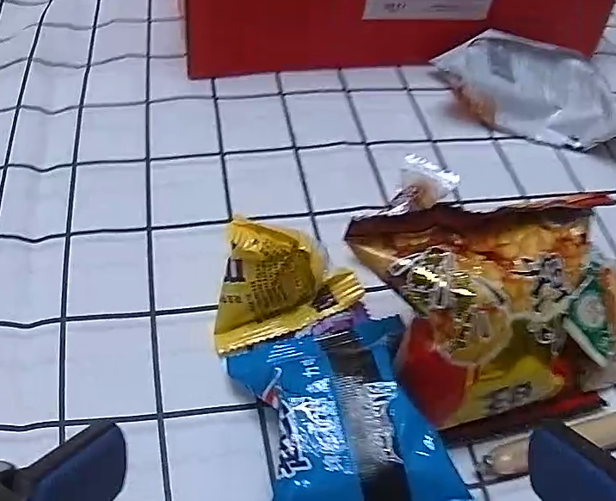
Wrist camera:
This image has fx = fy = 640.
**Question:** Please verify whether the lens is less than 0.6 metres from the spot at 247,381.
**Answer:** yep

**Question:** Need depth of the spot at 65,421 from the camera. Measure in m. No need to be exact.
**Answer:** around 0.23 metres

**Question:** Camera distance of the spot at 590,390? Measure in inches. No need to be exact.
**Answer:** around 10 inches

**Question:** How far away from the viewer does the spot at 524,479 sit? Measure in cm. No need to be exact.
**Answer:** around 23 centimetres

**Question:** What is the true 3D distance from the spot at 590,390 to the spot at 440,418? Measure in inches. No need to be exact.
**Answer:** around 3 inches

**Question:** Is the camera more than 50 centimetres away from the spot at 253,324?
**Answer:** nope

